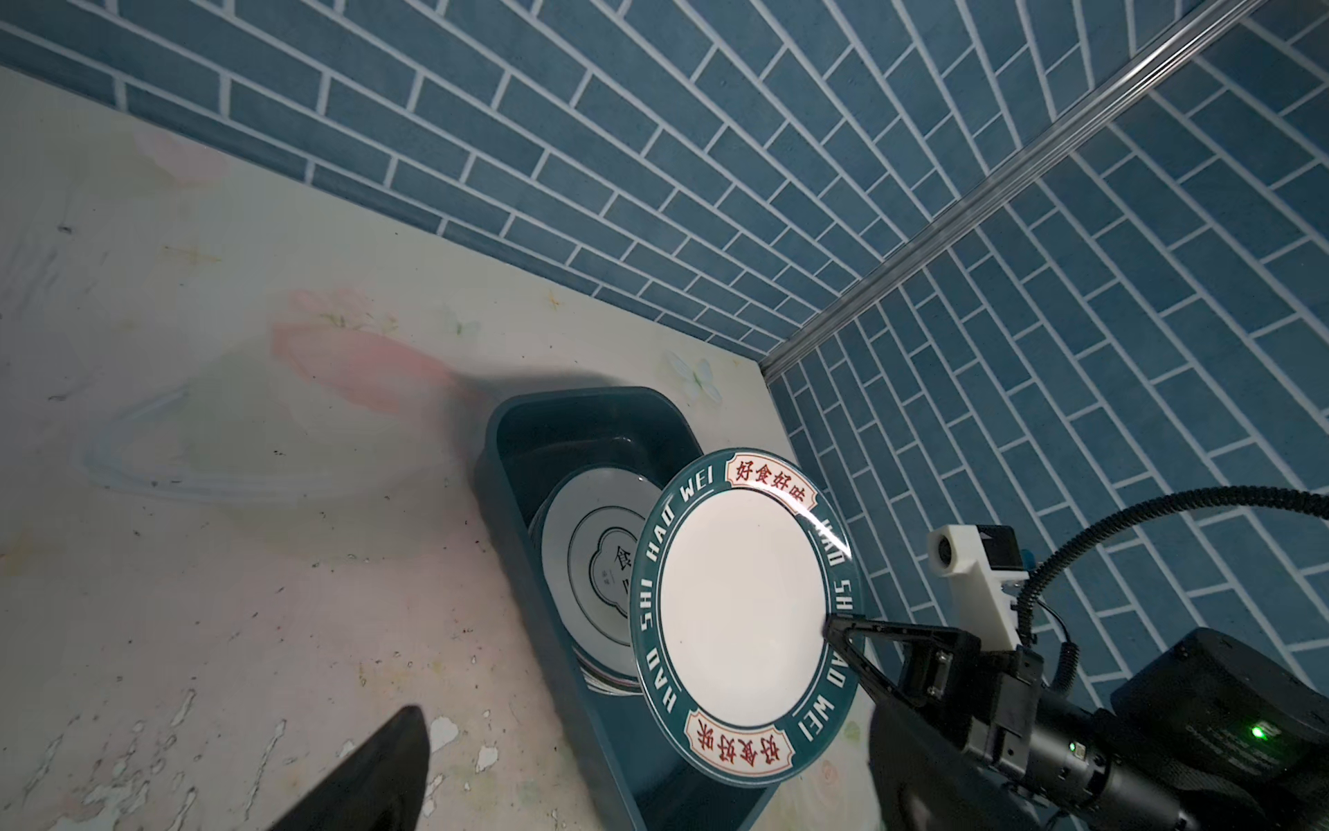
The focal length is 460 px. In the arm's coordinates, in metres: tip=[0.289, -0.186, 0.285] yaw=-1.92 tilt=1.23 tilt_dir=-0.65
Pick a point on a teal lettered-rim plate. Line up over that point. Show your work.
Teal lettered-rim plate: pixel (749, 757)
Going straight down, the gripper lands at: (335, 801)
Offset right in the image ≈ 0.169 m
Offset up in the image ≈ 0.015 m
Image right, in the arm's axes = (cos(yaw), sin(yaw)) = (cos(-1.92), sin(-1.92)) = (-0.342, -0.940)
Image up, in the arm's axes = (-sin(yaw), cos(yaw)) = (0.940, -0.342)
Move = offset right × image right + offset up × image up = 0.169 × (-0.342, -0.940) + 0.015 × (0.940, -0.342) = (-0.044, -0.164) m
Target = tip + move = (0.289, -0.186) + (-0.044, -0.164) = (0.245, -0.350) m
Distance to move = √((-0.044)² + (-0.164)²) = 0.170 m
Already lined up (within 0.02 m)? 0.170 ≥ 0.02, so no
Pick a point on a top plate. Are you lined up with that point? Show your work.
Top plate: pixel (745, 569)
Going straight down, the gripper lands at: (335, 801)
Offset right in the image ≈ 0.159 m
Offset up in the image ≈ 0.108 m
Image right, in the arm's axes = (cos(yaw), sin(yaw)) = (cos(-1.92), sin(-1.92)) = (-0.342, -0.940)
Image up, in the arm's axes = (-sin(yaw), cos(yaw)) = (0.940, -0.342)
Move = offset right × image right + offset up × image up = 0.159 × (-0.342, -0.940) + 0.108 × (0.940, -0.342) = (0.047, -0.186) m
Target = tip + move = (0.289, -0.186) + (0.047, -0.186) = (0.336, -0.372) m
Distance to move = √(0.047² + (-0.186)²) = 0.192 m
Lined up (within 0.02 m)? 0.192 ≥ 0.02, so no
